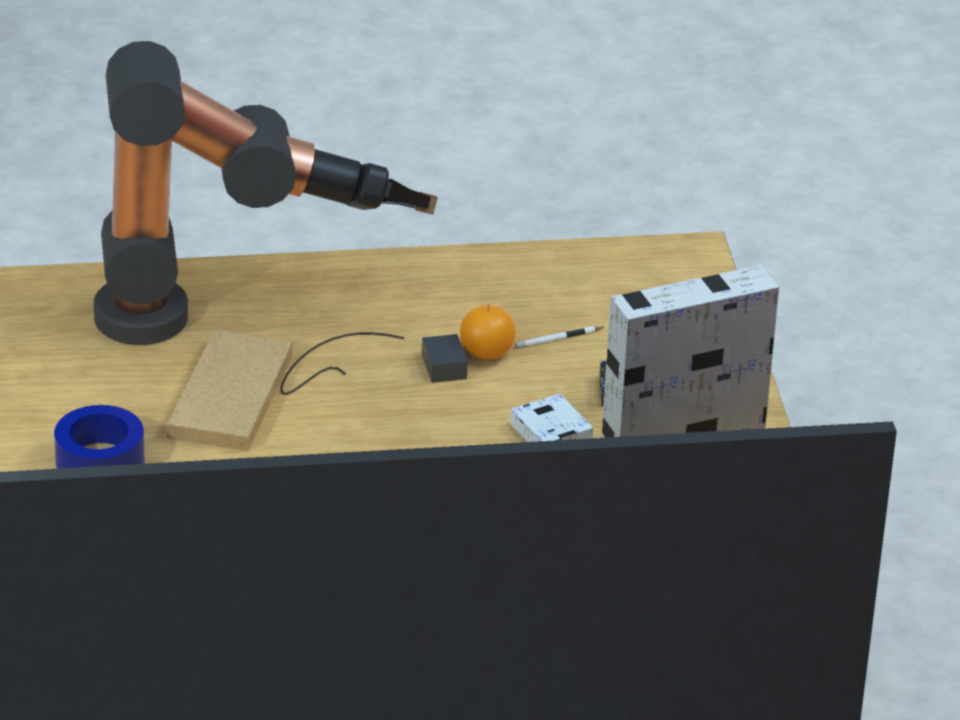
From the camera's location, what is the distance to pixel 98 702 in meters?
4.222

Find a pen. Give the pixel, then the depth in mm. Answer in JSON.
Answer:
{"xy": [556, 337], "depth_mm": 4807}

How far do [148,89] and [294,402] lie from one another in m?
0.462

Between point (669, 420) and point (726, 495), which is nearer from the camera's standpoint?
point (726, 495)

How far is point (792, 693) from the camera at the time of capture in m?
4.365

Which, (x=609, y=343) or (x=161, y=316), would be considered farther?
(x=161, y=316)

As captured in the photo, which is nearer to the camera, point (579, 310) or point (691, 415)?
point (691, 415)

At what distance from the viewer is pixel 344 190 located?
472.1cm

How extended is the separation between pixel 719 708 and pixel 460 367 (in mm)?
638

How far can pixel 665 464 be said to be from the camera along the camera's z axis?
13.540ft

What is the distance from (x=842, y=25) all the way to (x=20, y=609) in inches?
122.16

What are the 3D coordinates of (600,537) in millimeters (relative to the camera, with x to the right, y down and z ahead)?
(143, 210, 4178)

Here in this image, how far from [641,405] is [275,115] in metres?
0.670

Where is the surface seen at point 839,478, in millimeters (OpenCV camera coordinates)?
(425, 140, 4175)

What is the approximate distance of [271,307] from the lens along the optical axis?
4.855 m

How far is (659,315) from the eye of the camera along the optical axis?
4.391 meters

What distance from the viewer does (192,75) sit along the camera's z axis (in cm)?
658.3

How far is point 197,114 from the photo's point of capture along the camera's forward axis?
4620 mm
